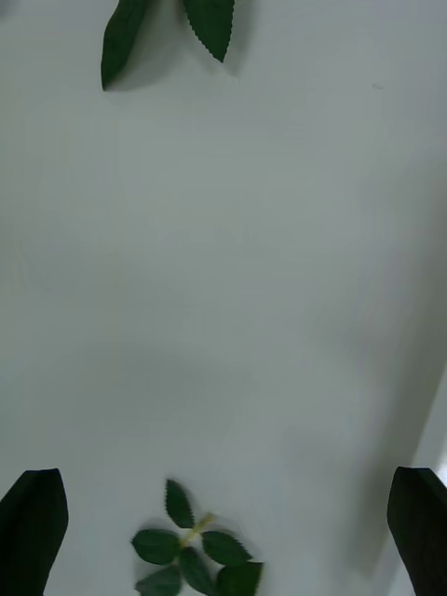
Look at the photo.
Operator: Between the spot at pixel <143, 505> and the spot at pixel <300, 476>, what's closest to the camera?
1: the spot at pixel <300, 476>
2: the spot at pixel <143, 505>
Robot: 1: the spot at pixel <300, 476>
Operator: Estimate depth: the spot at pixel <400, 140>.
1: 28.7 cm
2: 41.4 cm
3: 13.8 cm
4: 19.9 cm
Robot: 4: 19.9 cm
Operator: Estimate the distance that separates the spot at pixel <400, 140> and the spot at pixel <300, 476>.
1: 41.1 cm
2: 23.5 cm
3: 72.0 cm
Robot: 2: 23.5 cm
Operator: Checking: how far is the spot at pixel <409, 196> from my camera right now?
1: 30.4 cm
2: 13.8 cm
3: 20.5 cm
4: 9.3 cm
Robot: 3: 20.5 cm
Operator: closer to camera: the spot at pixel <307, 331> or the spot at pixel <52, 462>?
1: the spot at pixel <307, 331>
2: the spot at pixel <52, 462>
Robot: 1: the spot at pixel <307, 331>
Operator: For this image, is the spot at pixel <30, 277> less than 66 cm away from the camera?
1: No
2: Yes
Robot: 2: Yes
